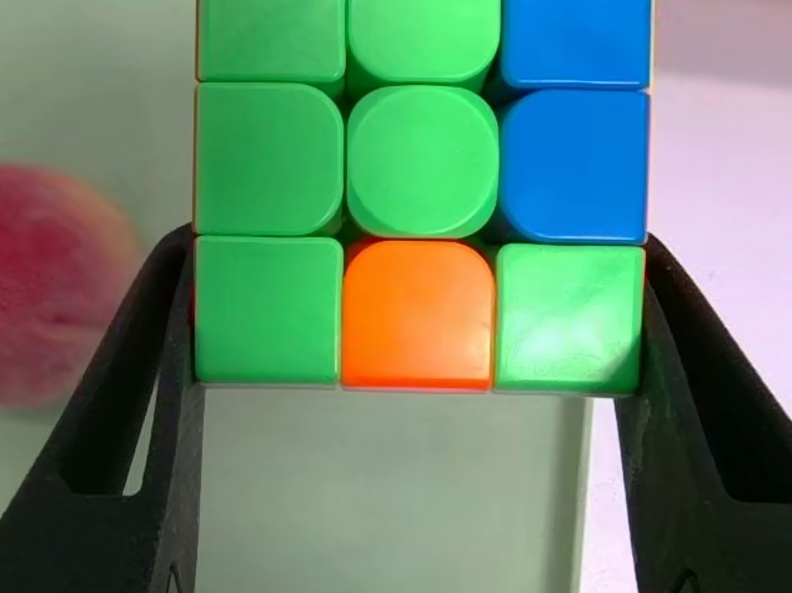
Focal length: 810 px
Prompt: If the cube at pixel <569, 315> and the peach were both pushed leftward across the camera's view, which of the peach or the cube at pixel <569, 315> would be in the lead?
Response: the peach

Prompt: Should I tell a person facing the camera to turn to their right from the cube at pixel <569, 315> to find the peach?
Response: yes

Prompt: For which would a laser rangefinder at the camera measure a shorter light flight time: the peach or the cube at pixel <569, 315>?
Response: the cube

